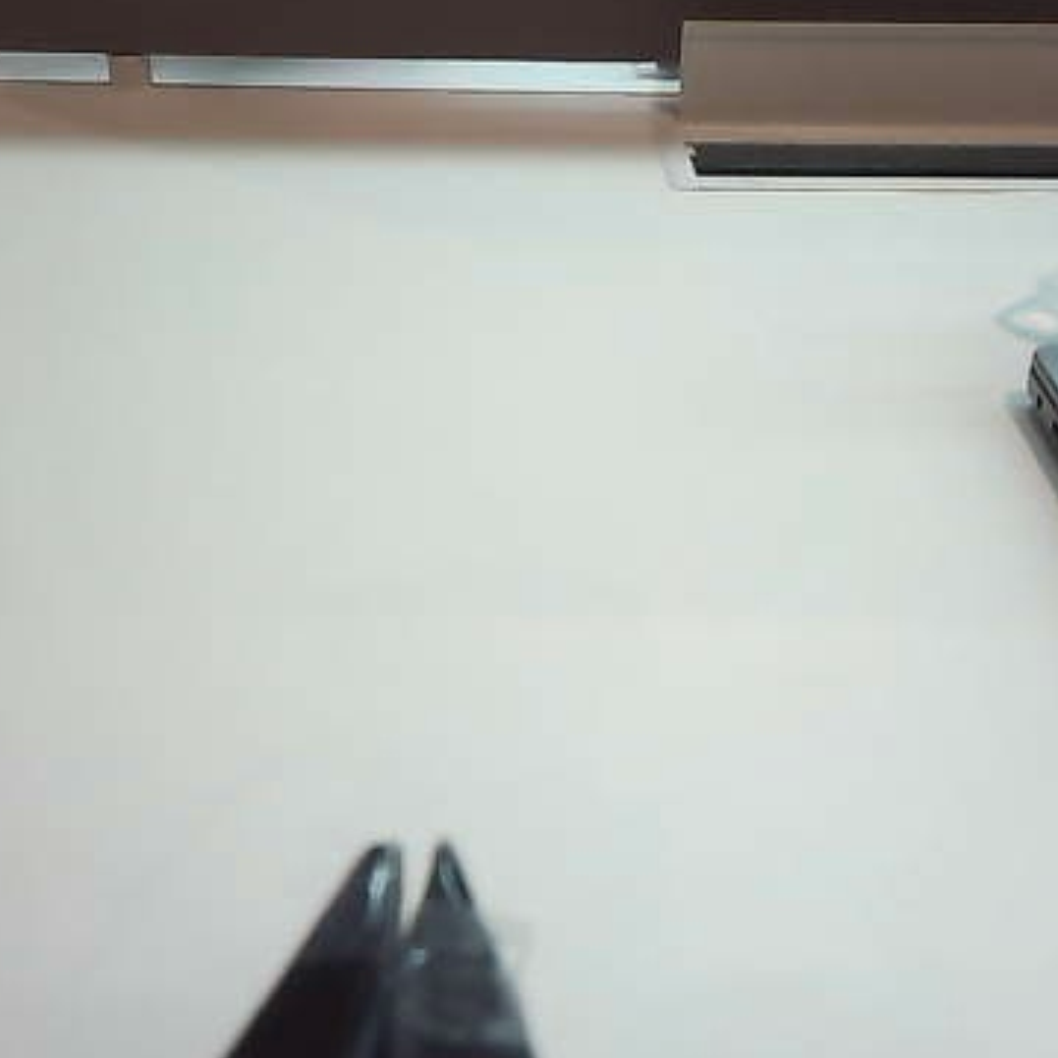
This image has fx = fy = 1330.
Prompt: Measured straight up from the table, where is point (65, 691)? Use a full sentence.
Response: Measured up from the table, point (65, 691) is at 0mm.

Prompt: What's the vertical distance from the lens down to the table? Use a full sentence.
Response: The lens's height over the table is 239mm.

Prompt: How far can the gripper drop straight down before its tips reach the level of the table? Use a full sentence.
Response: The tool tip's height over the table is 161mm.

